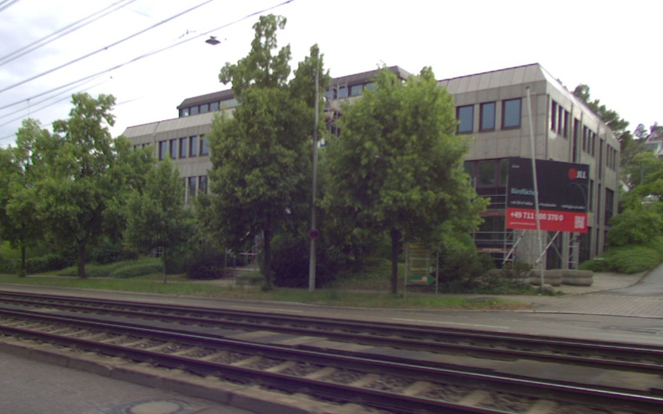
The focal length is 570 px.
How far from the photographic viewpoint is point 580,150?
3969 cm

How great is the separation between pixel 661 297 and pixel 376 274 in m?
12.0

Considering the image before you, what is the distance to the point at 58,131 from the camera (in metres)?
34.7

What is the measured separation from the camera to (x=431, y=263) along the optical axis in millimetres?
21913

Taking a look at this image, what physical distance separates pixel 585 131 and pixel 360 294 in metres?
25.0

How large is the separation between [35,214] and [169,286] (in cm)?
1052

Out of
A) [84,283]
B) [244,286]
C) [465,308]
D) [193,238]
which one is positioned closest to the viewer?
[465,308]

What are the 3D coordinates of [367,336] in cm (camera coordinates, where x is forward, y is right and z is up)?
(963, 59, -212)

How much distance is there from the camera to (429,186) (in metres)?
21.1

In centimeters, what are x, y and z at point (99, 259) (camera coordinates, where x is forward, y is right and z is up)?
(4372, -1859, -403)

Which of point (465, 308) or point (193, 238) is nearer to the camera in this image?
point (465, 308)

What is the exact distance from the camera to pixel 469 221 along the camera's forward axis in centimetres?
2163

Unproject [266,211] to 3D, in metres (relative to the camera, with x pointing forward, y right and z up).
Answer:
(23.18, -2.69, -0.20)

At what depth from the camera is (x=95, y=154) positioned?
1410 inches

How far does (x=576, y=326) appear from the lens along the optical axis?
1576cm

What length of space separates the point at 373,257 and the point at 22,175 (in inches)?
1031

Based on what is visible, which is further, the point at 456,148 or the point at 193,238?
the point at 193,238

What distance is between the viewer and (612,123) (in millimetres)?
54182

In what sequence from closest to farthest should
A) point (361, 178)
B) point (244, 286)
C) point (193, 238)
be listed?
point (361, 178)
point (244, 286)
point (193, 238)

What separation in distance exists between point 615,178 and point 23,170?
4639cm

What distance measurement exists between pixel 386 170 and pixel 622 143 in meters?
40.8

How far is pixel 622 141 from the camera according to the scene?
54.3m

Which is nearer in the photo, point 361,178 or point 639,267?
point 361,178
